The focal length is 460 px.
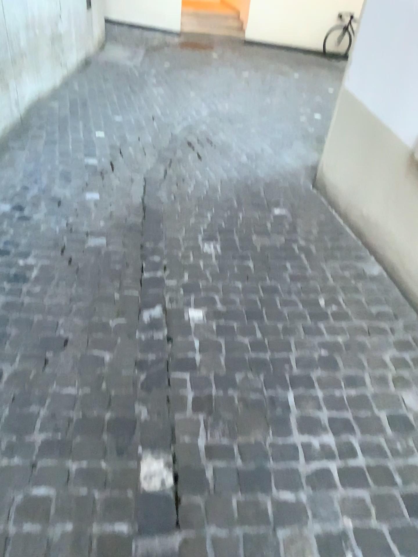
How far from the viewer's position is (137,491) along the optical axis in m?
1.39

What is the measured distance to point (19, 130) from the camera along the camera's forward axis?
165 inches

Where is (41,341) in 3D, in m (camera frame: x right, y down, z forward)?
(-0.69, 0.29, 1.92)

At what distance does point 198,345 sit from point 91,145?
2842 mm

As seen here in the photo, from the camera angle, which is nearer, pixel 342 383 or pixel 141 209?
pixel 342 383

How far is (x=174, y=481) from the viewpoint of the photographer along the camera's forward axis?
143 centimetres

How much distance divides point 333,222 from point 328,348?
4.47 ft

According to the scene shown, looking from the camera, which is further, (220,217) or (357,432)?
(220,217)

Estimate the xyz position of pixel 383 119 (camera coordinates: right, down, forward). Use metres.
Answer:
(0.96, -0.84, 2.54)

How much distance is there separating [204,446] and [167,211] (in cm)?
193

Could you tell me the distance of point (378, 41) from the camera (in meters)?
2.61

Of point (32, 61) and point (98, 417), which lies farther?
point (32, 61)

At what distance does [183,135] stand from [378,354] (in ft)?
11.5

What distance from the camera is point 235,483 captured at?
56.6 inches

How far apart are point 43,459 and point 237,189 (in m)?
2.61

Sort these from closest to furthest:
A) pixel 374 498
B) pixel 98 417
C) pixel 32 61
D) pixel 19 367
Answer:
pixel 374 498
pixel 98 417
pixel 19 367
pixel 32 61

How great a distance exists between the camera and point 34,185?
3.30 metres

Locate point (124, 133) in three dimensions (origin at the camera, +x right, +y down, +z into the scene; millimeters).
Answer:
(-848, -1411, 4684)

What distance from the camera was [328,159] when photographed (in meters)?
3.31

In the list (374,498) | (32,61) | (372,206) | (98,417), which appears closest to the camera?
(374,498)

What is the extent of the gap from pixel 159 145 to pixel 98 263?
230cm

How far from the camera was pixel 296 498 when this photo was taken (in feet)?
4.60

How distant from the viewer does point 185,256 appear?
2.64 meters
